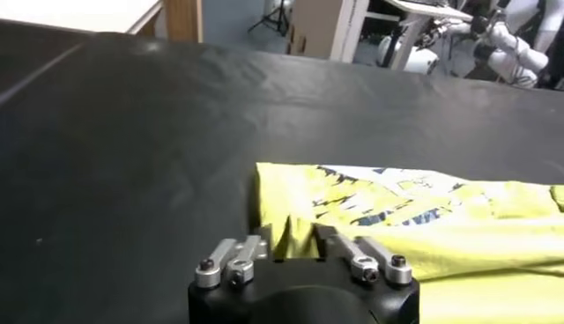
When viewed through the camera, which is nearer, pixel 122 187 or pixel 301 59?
pixel 122 187

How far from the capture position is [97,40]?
51.2cm

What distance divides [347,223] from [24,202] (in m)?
0.28

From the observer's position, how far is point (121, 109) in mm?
368

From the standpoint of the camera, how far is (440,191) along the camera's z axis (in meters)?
0.30

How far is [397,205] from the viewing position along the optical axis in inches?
10.76

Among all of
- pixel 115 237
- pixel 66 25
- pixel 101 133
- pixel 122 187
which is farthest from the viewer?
pixel 66 25

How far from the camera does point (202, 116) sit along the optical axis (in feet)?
1.27

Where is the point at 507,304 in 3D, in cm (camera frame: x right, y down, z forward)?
(19.8, 12.4, 25.3)

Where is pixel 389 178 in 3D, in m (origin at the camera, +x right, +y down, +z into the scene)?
(0.113, 0.016, 0.305)

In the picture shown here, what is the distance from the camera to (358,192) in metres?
0.28

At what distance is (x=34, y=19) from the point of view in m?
0.55

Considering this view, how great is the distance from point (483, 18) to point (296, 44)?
0.99 metres

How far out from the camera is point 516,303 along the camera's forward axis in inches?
9.99

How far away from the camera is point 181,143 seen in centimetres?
33.7

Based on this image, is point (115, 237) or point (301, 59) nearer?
point (115, 237)

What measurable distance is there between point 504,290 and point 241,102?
0.37 meters

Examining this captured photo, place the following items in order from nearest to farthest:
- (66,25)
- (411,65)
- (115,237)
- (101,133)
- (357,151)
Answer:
(115,237) → (101,133) → (357,151) → (66,25) → (411,65)

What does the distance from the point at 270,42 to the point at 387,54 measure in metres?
1.26

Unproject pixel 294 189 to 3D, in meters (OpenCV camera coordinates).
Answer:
(0.012, 0.026, 0.279)

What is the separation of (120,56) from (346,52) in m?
0.98

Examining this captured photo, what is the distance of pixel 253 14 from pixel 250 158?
155.31 inches

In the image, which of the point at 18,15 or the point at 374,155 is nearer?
the point at 374,155
